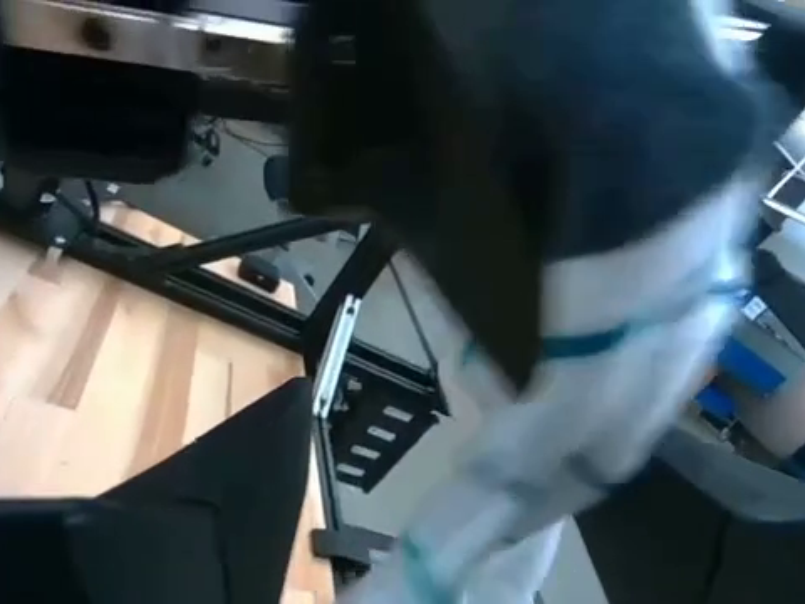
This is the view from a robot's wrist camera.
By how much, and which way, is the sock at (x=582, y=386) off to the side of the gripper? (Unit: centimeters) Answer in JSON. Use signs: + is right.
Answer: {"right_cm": 1.6}
